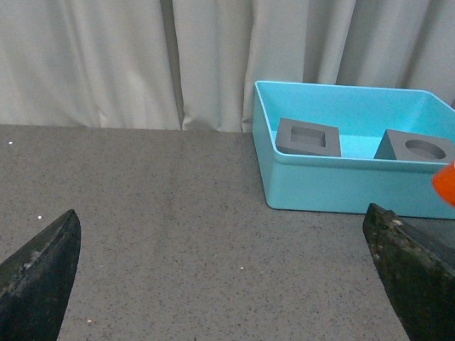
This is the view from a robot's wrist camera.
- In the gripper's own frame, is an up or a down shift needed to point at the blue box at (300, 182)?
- down
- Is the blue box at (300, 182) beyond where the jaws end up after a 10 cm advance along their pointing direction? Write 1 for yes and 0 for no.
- 1
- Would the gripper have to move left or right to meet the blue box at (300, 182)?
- right
